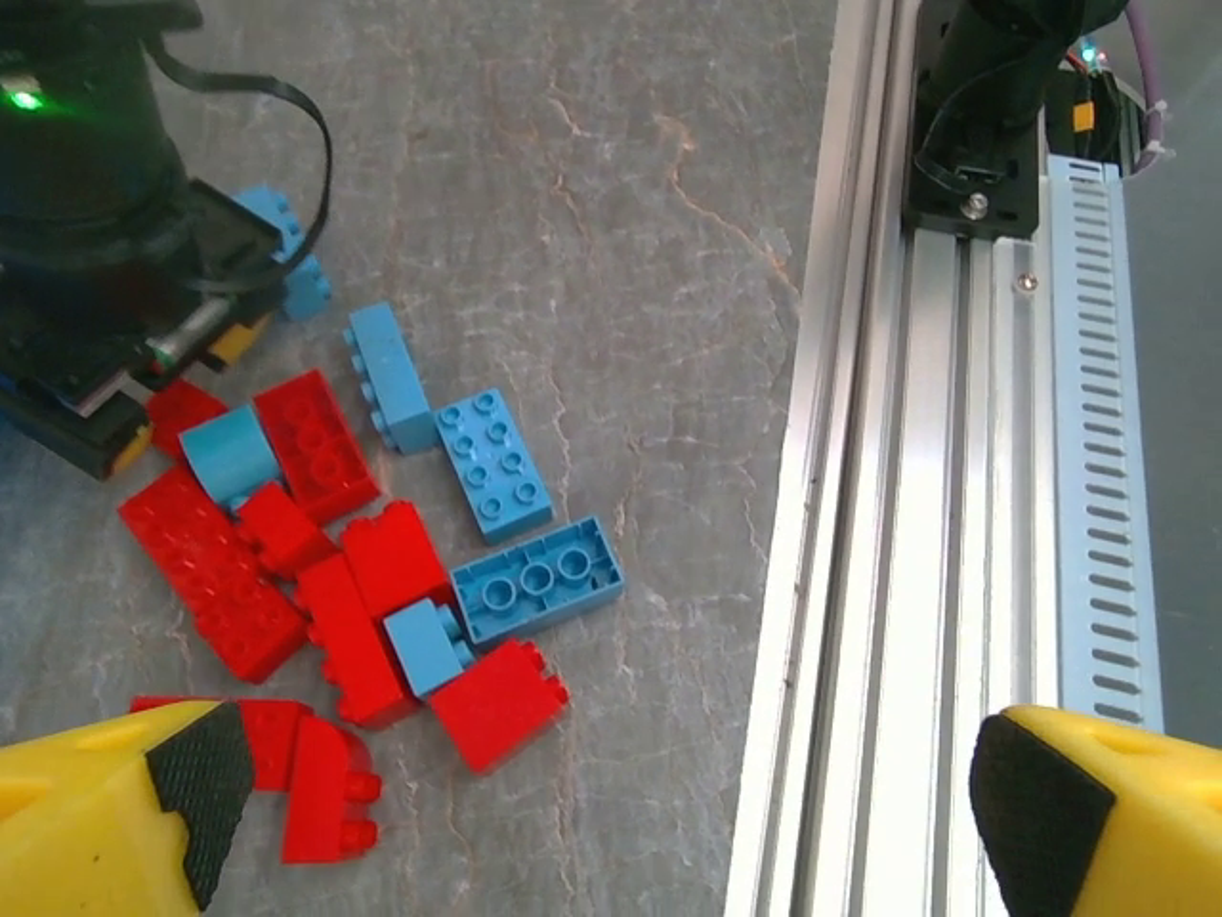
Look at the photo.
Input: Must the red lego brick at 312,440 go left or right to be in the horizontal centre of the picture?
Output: right
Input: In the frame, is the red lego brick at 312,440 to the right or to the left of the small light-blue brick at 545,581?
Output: left
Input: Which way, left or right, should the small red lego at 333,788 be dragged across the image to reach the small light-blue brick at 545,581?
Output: right
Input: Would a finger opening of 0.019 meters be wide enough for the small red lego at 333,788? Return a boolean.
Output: false
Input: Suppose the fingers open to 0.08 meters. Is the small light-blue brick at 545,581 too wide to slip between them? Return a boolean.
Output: false
